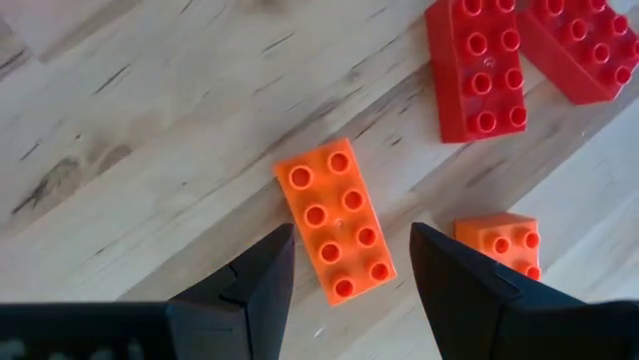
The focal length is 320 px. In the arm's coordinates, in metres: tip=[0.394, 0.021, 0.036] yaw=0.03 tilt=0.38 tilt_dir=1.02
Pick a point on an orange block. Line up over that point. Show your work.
Orange block: pixel (318, 176)
Going straight down, the gripper lands at: (339, 224)
Offset right in the picture ≈ -0.008 m
Offset up in the picture ≈ 0.019 m
Picture right, in the arm's axes = (cos(yaw), sin(yaw)) = (cos(0.03), sin(0.03)) = (1.000, 0.030)
Picture up, in the arm's axes = (-sin(yaw), cos(yaw)) = (-0.030, 1.000)
Move = offset right × picture right + offset up × picture up = -0.008 × (1.000, 0.030) + 0.019 × (-0.030, 1.000) = (-0.009, 0.019) m
New position = tip + move = (0.394, 0.021) + (-0.009, 0.019) = (0.385, 0.040) m
Length of the move = √((-0.009)² + 0.019²) = 0.021 m
Lined up already (within 0.02 m)? 0.021 ≥ 0.02, so no
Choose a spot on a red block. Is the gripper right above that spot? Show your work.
Red block: pixel (473, 35)
Going straight down, the gripper lands at: (339, 224)
Offset right in the picture ≈ 0.054 m
Offset up in the picture ≈ 0.077 m
Picture right, in the arm's axes = (cos(yaw), sin(yaw)) = (cos(0.03), sin(0.03)) = (1.000, 0.030)
Picture up, in the arm's axes = (-sin(yaw), cos(yaw)) = (-0.030, 1.000)
Move = offset right × picture right + offset up × picture up = 0.054 × (1.000, 0.030) + 0.077 × (-0.030, 1.000) = (0.052, 0.079) m
New position = tip + move = (0.394, 0.021) + (0.052, 0.079) = (0.446, 0.100) m
Length of the move = √(0.052² + 0.079²) = 0.095 m
Lined up (within 0.02 m)? 0.095 ≥ 0.02, so no
